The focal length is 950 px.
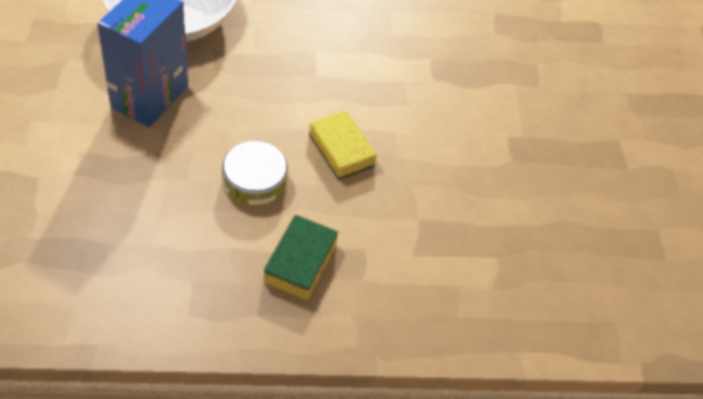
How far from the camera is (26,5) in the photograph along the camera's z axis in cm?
140.0

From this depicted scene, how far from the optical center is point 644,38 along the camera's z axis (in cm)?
148.5

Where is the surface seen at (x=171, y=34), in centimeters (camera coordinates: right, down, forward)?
(-23.1, -21.3, 121.8)

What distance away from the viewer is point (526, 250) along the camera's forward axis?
4.015 ft

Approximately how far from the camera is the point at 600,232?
1.25m

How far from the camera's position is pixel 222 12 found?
1.40 meters

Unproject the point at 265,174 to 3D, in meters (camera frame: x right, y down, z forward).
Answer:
(-0.109, -0.031, 1.210)

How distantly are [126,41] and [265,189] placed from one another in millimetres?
251

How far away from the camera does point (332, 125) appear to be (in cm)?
128.2

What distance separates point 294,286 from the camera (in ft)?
3.72

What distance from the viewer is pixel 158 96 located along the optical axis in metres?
1.26

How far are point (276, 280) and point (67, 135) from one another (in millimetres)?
363
